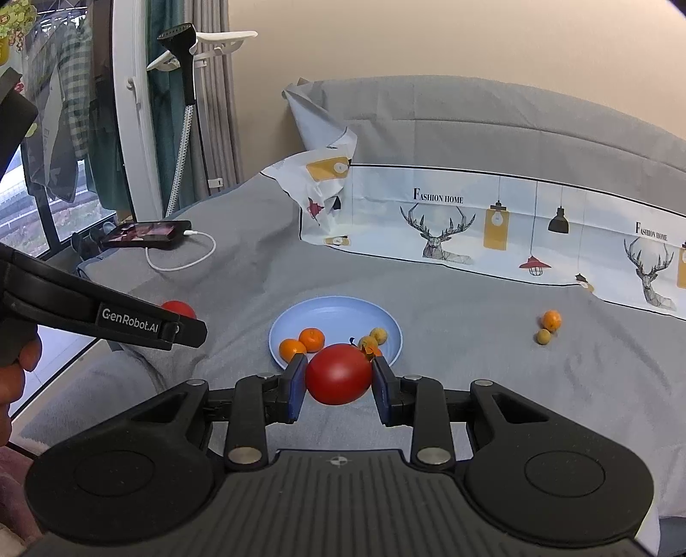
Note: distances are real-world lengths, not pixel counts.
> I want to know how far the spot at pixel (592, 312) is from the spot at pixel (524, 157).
390 mm
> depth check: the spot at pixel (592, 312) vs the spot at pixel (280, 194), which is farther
the spot at pixel (280, 194)
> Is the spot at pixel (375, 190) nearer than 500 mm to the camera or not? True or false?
false
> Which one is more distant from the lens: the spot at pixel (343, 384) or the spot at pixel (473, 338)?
the spot at pixel (473, 338)
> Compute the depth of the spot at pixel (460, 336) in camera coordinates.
492 mm
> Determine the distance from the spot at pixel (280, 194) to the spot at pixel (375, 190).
261 mm
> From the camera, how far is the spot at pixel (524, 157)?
629 mm
